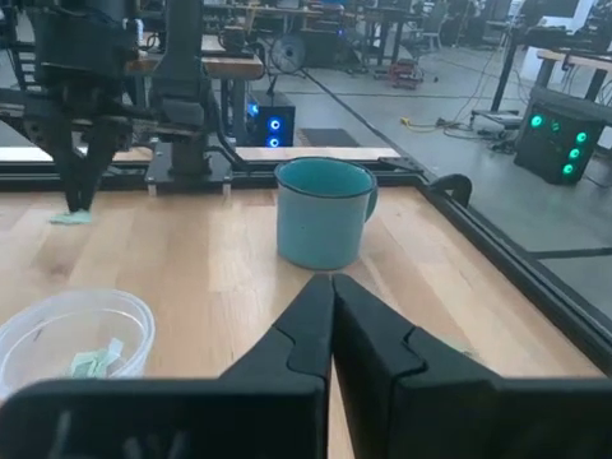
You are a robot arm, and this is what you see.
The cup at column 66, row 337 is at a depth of 32.0 cm.
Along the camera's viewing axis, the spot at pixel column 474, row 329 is 39.9 cm out.
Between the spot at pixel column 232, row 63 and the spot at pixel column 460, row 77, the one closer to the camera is the spot at pixel column 232, row 63.
